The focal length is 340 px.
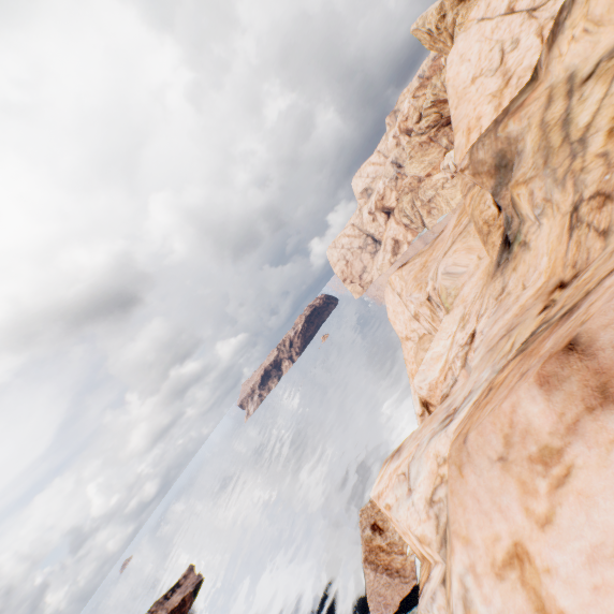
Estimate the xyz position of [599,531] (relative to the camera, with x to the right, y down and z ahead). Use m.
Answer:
(2.22, 1.70, 2.50)

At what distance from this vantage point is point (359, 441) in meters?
63.5

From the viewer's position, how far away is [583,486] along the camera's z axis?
9.05 feet

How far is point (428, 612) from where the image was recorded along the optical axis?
732 centimetres

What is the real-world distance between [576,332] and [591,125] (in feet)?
28.6

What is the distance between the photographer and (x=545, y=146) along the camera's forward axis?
10.2m

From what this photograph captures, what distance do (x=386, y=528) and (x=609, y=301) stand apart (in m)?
45.5

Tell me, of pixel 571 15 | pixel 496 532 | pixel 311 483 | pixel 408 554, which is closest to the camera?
pixel 496 532

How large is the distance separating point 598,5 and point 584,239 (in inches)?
297

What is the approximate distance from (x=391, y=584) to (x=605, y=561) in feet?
137

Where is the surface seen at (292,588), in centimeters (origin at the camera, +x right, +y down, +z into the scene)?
(-190, 4135, 5040)

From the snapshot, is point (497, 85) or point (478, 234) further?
point (497, 85)

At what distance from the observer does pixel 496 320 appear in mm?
11247

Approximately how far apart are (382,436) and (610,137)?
183 ft

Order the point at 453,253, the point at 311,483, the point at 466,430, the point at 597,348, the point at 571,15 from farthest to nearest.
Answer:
1. the point at 311,483
2. the point at 453,253
3. the point at 571,15
4. the point at 466,430
5. the point at 597,348

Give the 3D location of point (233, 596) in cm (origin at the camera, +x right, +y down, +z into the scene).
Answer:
(-1375, 5533, 6615)

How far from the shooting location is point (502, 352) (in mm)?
8519

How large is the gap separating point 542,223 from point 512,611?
34.3 ft

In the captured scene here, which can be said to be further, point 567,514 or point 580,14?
point 580,14

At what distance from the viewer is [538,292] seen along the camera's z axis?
9094 millimetres

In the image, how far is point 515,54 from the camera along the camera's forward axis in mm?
19275

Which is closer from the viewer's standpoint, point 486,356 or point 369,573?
point 486,356

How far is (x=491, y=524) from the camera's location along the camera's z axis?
362cm
